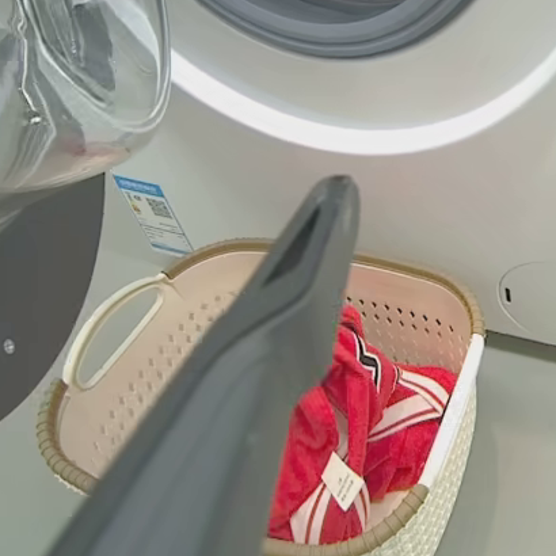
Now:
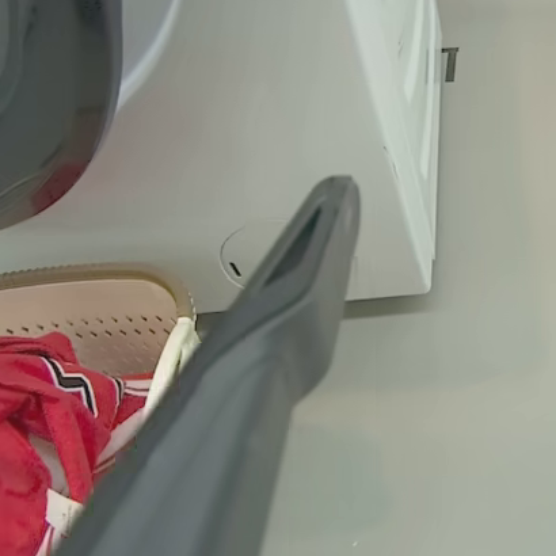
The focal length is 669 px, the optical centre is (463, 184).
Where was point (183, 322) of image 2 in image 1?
[478, 337]
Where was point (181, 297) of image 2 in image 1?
[471, 310]
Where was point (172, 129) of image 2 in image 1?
[509, 161]
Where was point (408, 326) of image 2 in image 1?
out of view
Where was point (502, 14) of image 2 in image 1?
out of view
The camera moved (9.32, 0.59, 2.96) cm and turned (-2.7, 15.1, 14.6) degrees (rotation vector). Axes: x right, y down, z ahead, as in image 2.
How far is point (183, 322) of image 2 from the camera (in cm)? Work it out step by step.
Match in image 1: (478, 337)
Lens distortion: small
Without the rotation = (478, 337) rotated by (2.7, -15.1, -14.6) degrees = (336, 321)
Parallax in x = 336 − 183 = 153 px
Pixels from centre = 336 − 463 = -127 px
Depth = (focal length × move right − pixels from centre × move ahead) / parallax = (669 × 9.32 − (-127) × 2.96) / 153 = (6235.08 − (-375.92)) / 153 = 6611 / 153 = 43.2 cm
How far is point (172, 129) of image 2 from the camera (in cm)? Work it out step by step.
Match in image 1: (509, 161)
Lens distortion: small
Without the rotation = (509, 161) rotated by (2.7, -15.1, -14.6) degrees = (321, 141)
Parallax in x = 321 − 172 = 149 px
Pixels from centre = 321 − 463 = -142 px
Depth = (focal length × move right − pixels from centre × move ahead) / parallax = (669 × 9.32 − (-142) × 2.96) / 149 = (6235.08 − (-420.32)) / 149 = 6655.4 / 149 = 44.7 cm
